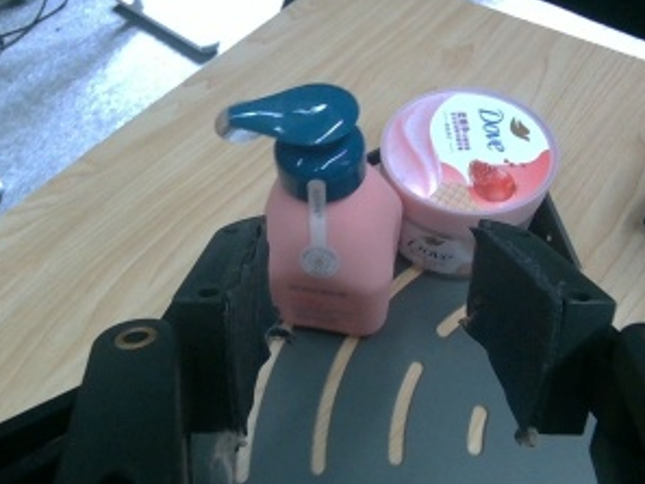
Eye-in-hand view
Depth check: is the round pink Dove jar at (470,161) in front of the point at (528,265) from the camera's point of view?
No.
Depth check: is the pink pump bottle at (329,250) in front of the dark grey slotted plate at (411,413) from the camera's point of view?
Yes.
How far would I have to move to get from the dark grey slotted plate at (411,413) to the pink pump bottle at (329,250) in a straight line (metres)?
A string stretched from the dark grey slotted plate at (411,413) to the pink pump bottle at (329,250) would measure 0.110 m.
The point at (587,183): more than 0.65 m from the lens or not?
No.
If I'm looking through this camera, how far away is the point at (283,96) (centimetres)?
Relative to the camera, the point at (283,96) sits at a depth of 18.0 cm.
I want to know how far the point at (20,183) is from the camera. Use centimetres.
The point at (20,183) appears at a camera distance of 124.8 cm.
